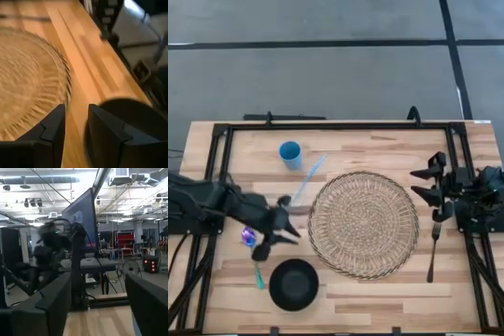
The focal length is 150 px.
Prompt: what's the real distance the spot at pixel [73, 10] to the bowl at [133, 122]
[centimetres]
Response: 43.5

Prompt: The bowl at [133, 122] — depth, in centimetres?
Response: 31.4

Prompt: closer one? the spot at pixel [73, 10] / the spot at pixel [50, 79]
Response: spot at pixel [50, 79]

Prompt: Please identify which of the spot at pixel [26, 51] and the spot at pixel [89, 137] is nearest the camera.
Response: spot at pixel [89, 137]

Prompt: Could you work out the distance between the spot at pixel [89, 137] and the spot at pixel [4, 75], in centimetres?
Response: 22.6

